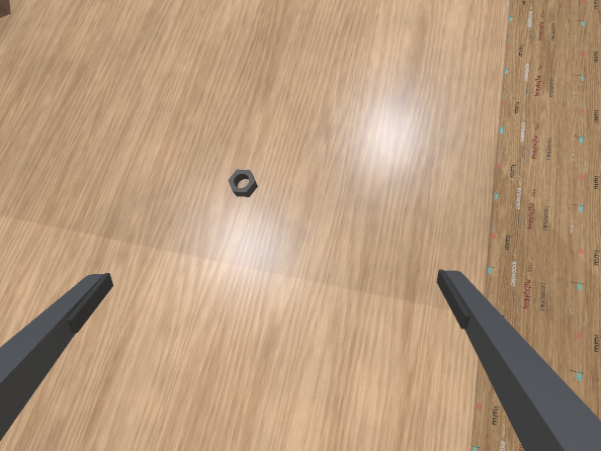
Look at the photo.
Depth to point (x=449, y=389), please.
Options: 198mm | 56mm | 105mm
198mm
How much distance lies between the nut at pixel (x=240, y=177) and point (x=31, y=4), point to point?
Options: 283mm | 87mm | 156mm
283mm
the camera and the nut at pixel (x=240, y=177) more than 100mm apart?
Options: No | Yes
Yes
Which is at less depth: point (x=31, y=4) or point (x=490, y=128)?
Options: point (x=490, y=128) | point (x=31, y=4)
point (x=490, y=128)
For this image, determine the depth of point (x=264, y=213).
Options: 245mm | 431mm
245mm
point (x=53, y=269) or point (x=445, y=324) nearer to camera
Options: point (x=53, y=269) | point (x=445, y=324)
point (x=445, y=324)
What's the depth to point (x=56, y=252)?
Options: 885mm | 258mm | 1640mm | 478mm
258mm
